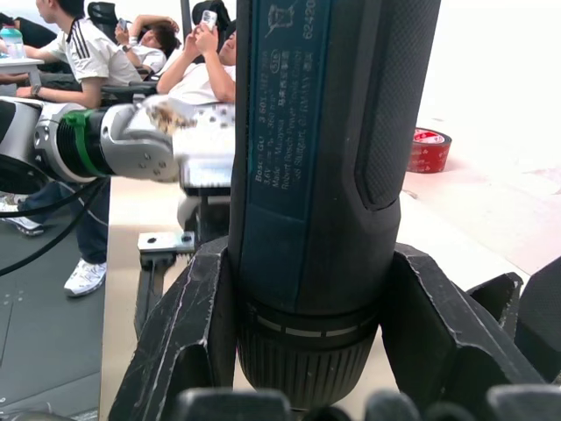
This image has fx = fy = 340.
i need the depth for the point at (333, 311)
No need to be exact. The distance between the lens and the point at (333, 311) is 3 in.
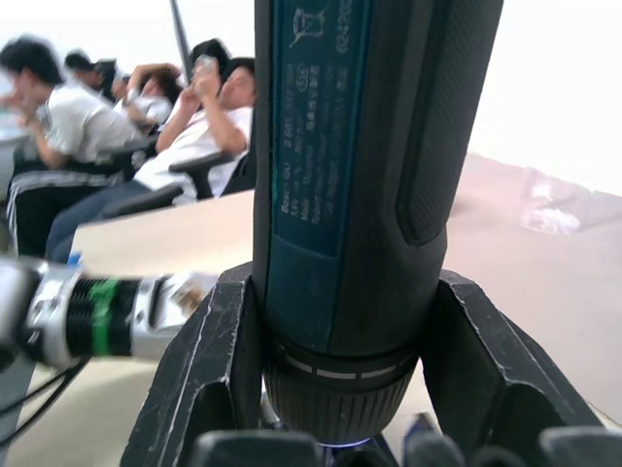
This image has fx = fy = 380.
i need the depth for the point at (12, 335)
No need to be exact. The distance between the lens and the point at (12, 335) is 9 in.
